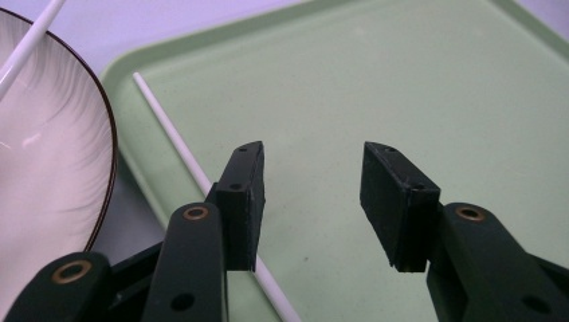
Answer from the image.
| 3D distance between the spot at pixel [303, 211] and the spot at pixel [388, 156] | 6.9 cm |
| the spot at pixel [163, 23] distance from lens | 19.0 cm |
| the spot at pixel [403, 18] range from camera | 24.9 cm |
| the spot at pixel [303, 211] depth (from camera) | 15.0 cm |
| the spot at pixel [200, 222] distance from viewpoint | 6.8 cm |
